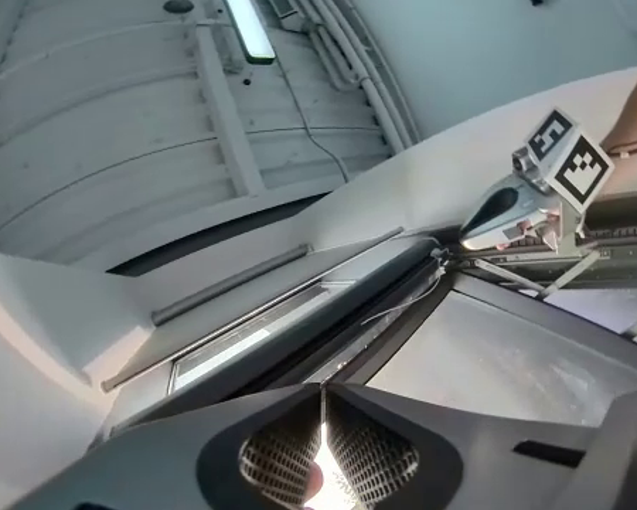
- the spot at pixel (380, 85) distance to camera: 160.7 cm
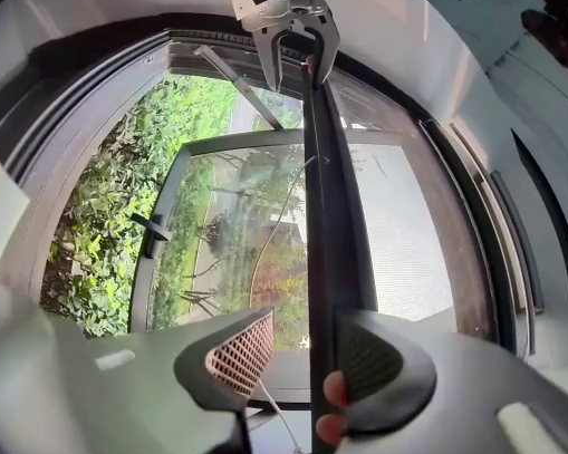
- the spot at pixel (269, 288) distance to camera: 36.4 cm
